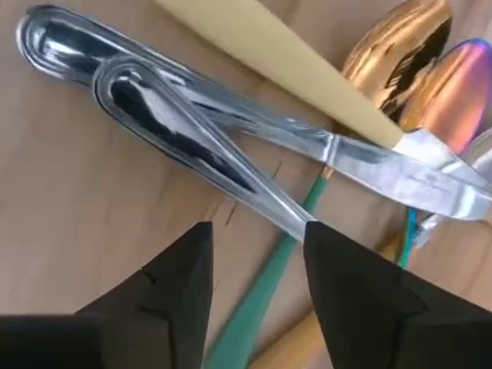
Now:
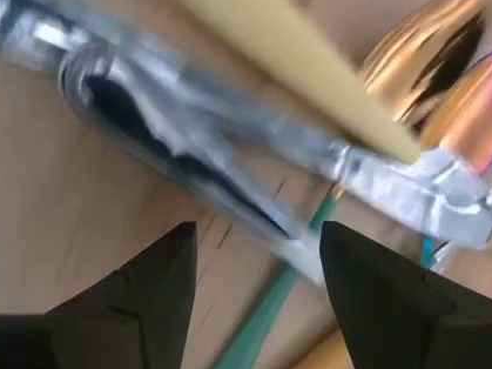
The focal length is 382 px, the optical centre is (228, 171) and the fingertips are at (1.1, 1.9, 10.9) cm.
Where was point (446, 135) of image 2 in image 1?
[422, 121]
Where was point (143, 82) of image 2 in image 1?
[160, 87]
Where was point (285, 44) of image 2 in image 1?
[274, 49]
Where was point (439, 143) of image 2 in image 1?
[416, 128]
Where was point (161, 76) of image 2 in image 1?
[173, 81]
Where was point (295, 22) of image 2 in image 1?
[281, 31]
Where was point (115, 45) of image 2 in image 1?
[135, 59]
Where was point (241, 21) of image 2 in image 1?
[236, 34]
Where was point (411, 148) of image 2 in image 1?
[391, 133]
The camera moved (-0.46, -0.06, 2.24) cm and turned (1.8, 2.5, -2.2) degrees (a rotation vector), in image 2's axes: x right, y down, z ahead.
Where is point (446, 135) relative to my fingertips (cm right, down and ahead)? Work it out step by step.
Same point in image 1: (422, 121)
Lens distortion: small
Without the rotation = (422, 121) rotated by (-1.8, -2.5, 2.2) degrees = (402, 141)
Parallax in x = 402 - 446 = -44 px
Pixels from centre = 402 - 228 = 174 px
Depth = (focal length · move right - pixels from centre · move ahead) / parallax = (382 · (-0.46) - 174 · 2.24) / (-44) = (-175.72 - 389.76) / (-44) = -565.48 / (-44) = 12.9 cm
Right of the camera = (x - centre x) · depth / focal length = (446 - 228) · 12.9 / 382 = 7.4 cm
Down from the camera = (y - centre y) · depth / focal length = (135 - 171) · 12.9 / 382 = -1.2 cm
Offset = (right, down, depth) - fingertips = (7.4, -1.2, 12.9) - (1.1, 1.9, 10.9) = (6.3, -3.1, 2.0) cm
Between the fingers? no
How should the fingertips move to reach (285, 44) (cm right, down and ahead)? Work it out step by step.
Same point in image 1: (274, 49)
Lens distortion: small
Without the rotation = (274, 49) rotated by (-1.8, -2.5, 2.2) degrees = (261, 64)
Parallax in x = 261 - 285 = -24 px
Pixels from centre = 261 - 228 = 33 px
Depth = (focal length · move right - pixels from centre · move ahead) / parallax = (382 · (-0.46) - 33 · 2.24) / (-24) = (-175.72 - 73.92) / (-24) = -249.64 / (-24) = 10.4 cm
Right of the camera = (x - centre x) · depth / focal length = (285 - 228) · 10.4 / 382 = 1.6 cm
Down from the camera = (y - centre y) · depth / focal length = (44 - 171) · 10.4 / 382 = -3.5 cm
Offset = (right, down, depth) - fingertips = (1.6, -3.5, 10.4) - (1.1, 1.9, 10.9) = (0.5, -5.4, -0.5) cm
Between the fingers? no
